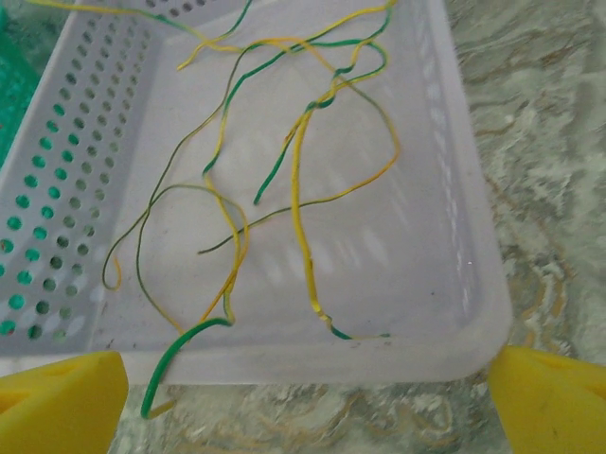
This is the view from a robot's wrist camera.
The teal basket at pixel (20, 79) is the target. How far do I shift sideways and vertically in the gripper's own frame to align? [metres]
left 0.216 metres, up 0.055 metres
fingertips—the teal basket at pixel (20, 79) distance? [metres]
0.321 metres
